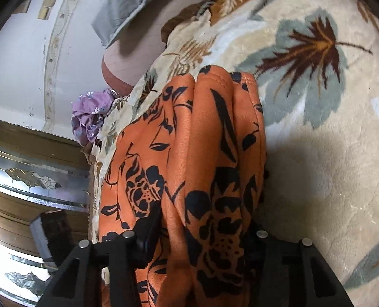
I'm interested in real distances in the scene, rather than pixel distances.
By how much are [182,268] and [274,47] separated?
0.673 ft

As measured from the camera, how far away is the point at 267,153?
0.375ft

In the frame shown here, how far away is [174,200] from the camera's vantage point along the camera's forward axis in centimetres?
7.9

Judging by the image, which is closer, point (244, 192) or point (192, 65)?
point (244, 192)

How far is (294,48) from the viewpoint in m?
0.101

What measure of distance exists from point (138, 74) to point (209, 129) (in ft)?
1.625

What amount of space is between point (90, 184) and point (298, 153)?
0.928 meters

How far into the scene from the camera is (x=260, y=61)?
0.132 m

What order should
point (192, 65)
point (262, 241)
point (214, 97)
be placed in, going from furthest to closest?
point (192, 65)
point (214, 97)
point (262, 241)

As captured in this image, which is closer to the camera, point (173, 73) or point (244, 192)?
point (244, 192)

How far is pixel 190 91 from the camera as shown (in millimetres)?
105

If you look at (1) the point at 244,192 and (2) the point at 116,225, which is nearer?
(1) the point at 244,192

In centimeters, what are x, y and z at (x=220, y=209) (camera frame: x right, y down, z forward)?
(1.6, 2.9, 7.7)

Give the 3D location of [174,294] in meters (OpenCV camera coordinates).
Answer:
(-0.008, 0.072, 0.055)

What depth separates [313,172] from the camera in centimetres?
8.0

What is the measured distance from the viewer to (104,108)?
0.579 m

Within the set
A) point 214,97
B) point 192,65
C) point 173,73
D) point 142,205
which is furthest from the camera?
point 173,73

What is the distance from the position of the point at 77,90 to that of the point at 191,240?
111.6 centimetres

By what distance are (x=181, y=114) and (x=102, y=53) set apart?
0.840 meters

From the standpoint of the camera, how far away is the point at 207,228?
0.228 ft

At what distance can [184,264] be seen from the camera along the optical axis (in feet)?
0.222

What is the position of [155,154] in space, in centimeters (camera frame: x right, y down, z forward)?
(-2.9, 0.0, 13.0)

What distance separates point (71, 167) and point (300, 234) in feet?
4.659
